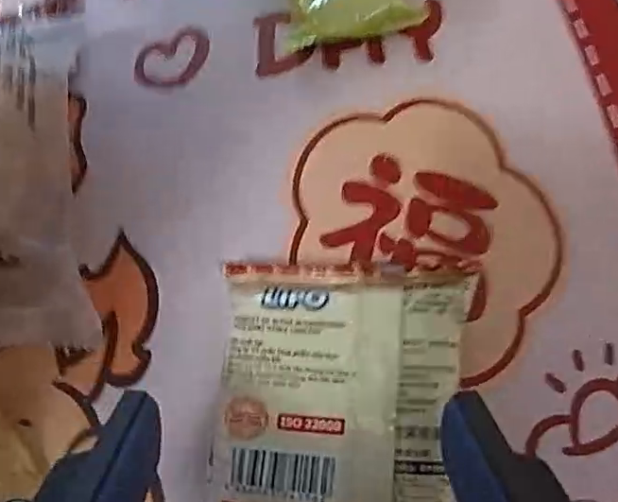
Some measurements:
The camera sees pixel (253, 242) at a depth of 17.2 centimetres.
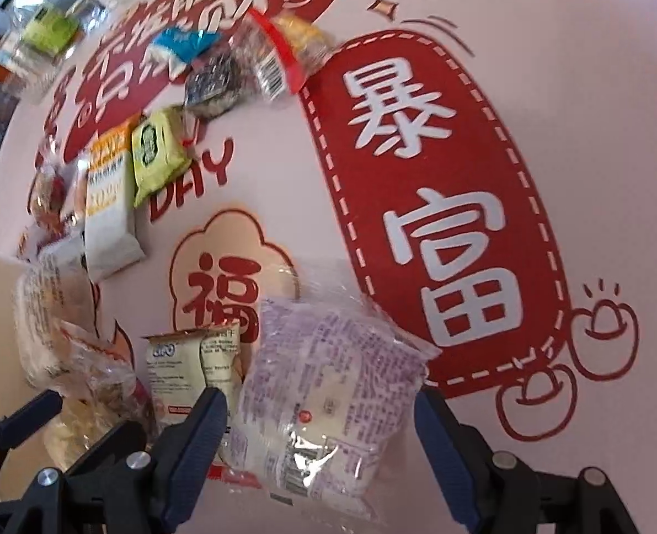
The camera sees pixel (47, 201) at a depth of 22.9 centimetres.
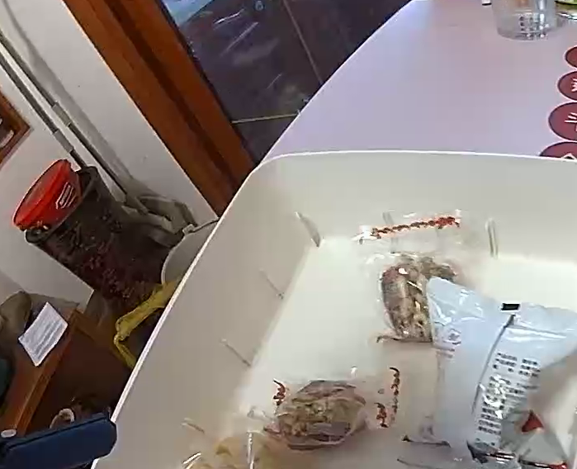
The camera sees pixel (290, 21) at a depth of 96.9 centimetres.
